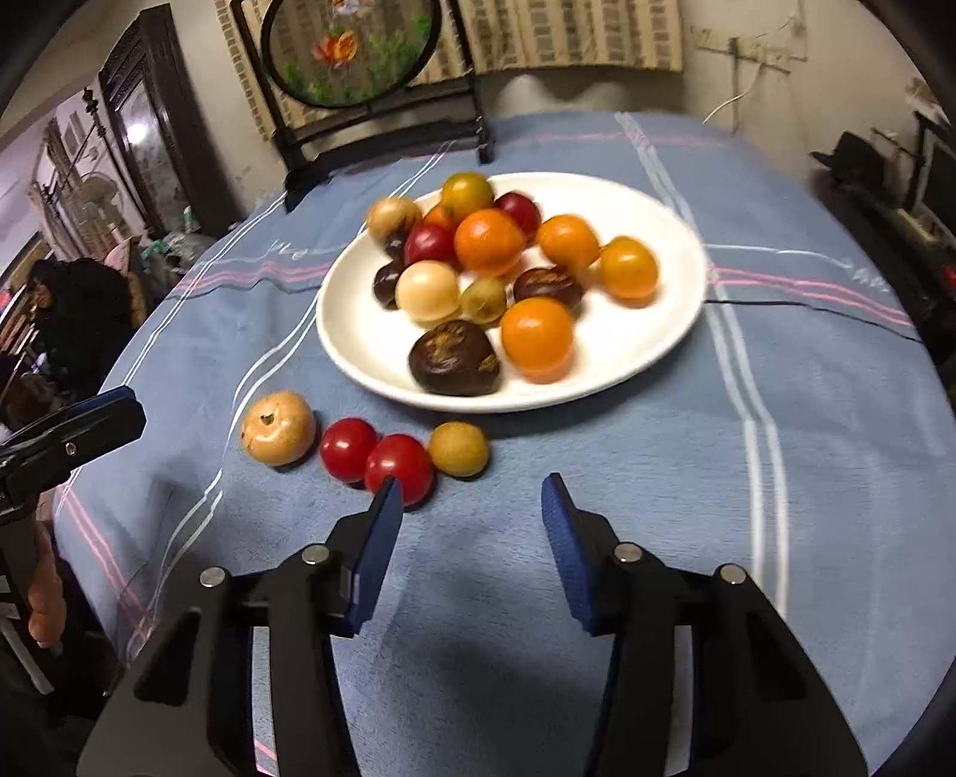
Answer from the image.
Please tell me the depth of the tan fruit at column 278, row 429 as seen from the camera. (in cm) 17.5 cm.
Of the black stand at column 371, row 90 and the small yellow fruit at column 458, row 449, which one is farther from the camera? The black stand.
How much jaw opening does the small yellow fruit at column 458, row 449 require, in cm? 2.8 cm.
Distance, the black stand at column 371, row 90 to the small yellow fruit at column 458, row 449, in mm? 571 mm.
